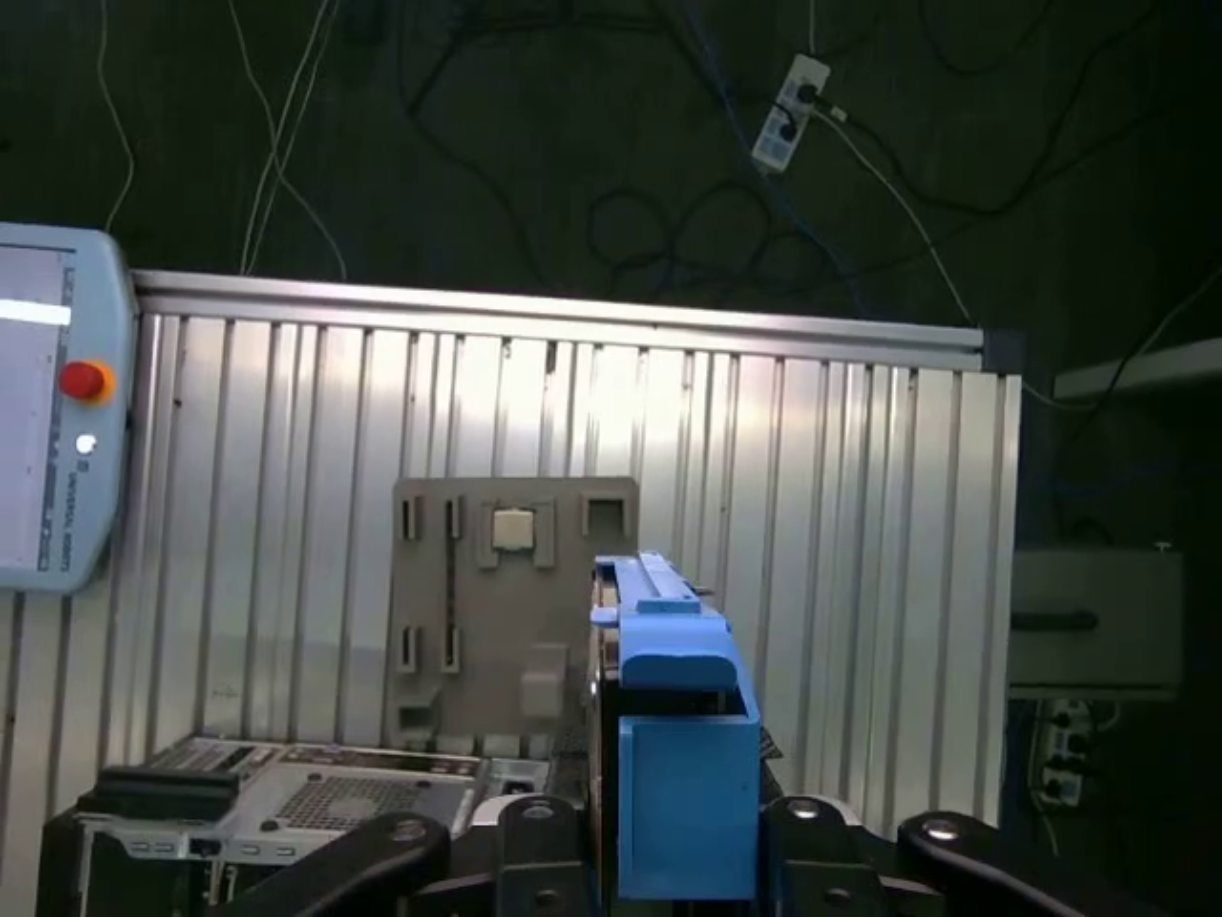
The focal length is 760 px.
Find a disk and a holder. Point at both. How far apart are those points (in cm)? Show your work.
Disk: at (669, 765), depth ≈ 11.6 cm
Holder: at (461, 610), depth ≈ 64.1 cm
Difference in the image plane ≈ 15.3 cm
Depth difference = 64.1 − 11.6 = 52.5 cm
Straight-line distance = √(difference in the image plane² + depth difference²) = √(15.3² + 52.5²) = 54.7 cm
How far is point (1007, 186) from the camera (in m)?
1.522
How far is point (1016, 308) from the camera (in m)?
1.518
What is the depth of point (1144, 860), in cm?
147.5
